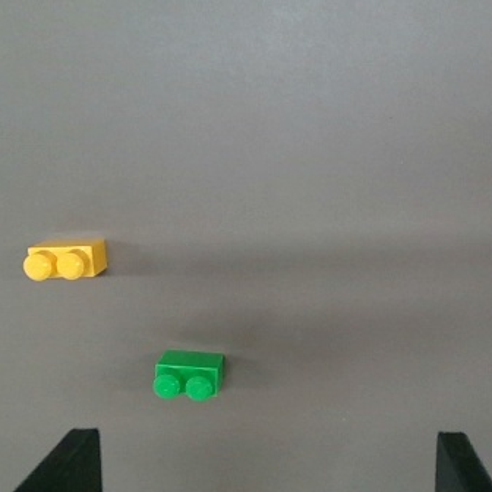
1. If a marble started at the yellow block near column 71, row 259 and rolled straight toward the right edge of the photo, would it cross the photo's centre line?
yes
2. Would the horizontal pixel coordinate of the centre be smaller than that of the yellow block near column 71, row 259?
no
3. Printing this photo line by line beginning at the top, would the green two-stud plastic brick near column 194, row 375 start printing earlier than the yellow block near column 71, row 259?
no
